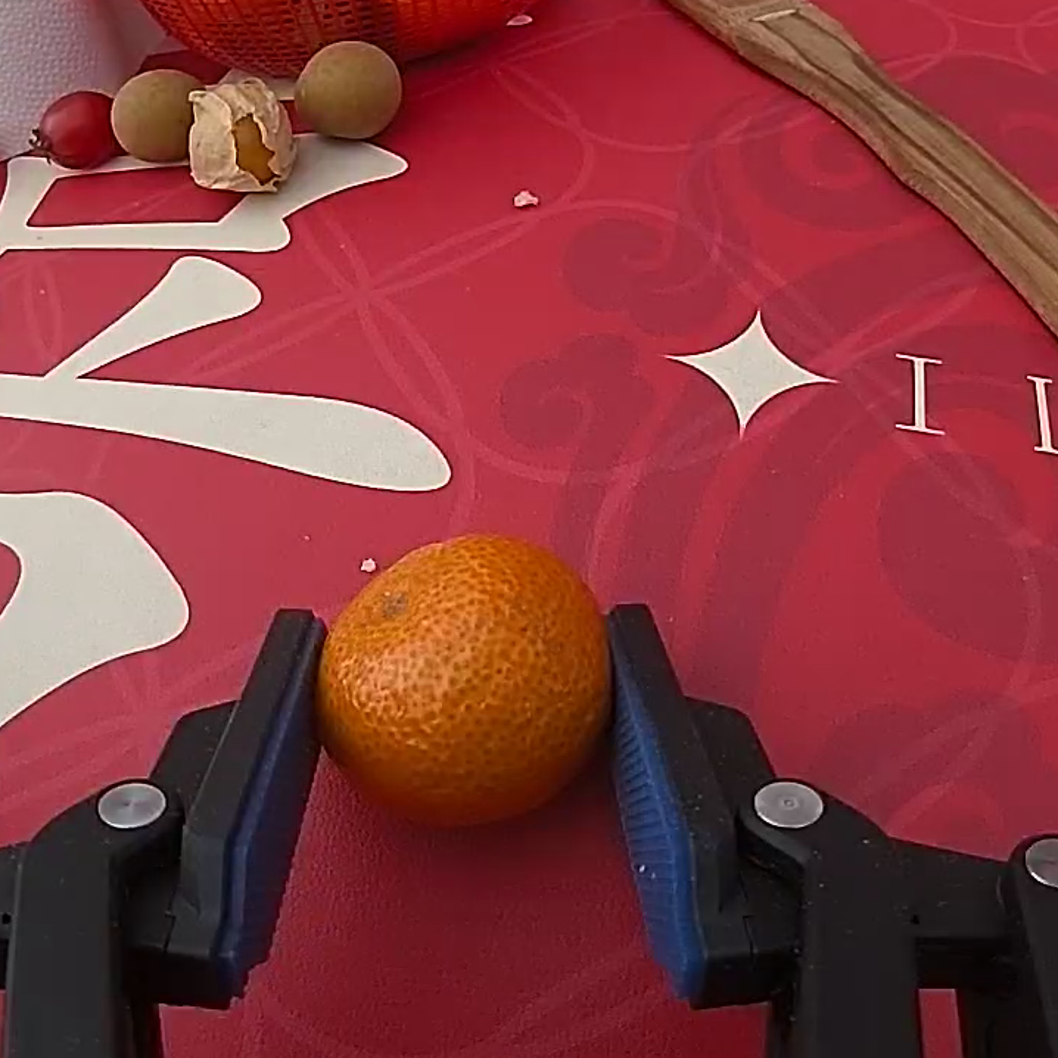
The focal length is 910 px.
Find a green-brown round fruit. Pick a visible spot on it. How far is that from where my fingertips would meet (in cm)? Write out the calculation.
Where the fingertips would meet: pixel (471, 649), depth ≈ 12.9 cm
Green-brown round fruit: pixel (351, 93), depth ≈ 20.8 cm
Forward = object depth - fingertip depth = 20.8 - 12.9 = 7.9 cm
Right of the fingertips ≈ -2.8 cm
Down from the fingertips ≈ -11.0 cm
Straight-line distance = √(forward² + right² + down²) = √(7.9² + (-2.8)² + (-11.0)²) = 13.8 cm
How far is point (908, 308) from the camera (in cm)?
16.2
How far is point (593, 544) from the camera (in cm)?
14.0
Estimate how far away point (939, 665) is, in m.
0.117
